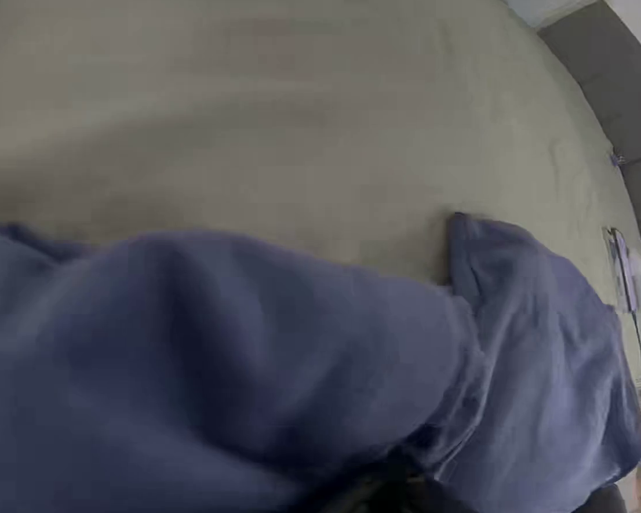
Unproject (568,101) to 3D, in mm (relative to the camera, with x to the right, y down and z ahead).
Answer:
(484, -356, 510)

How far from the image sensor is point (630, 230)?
1.602ft

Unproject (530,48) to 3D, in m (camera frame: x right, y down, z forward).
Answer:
(0.375, -0.435, 0.481)

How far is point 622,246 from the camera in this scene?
0.430 metres

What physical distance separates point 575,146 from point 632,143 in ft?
1.385

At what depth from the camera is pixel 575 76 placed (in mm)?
692

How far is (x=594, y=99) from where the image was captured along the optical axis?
0.638m

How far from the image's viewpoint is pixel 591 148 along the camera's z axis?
1.605 feet

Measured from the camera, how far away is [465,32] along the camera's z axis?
25.8 cm

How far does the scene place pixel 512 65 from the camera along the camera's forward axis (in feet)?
1.070

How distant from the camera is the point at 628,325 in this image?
1.171ft

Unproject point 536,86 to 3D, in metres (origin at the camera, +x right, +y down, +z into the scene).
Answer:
(0.289, -0.264, 0.369)

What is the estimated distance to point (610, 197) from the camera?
0.471m
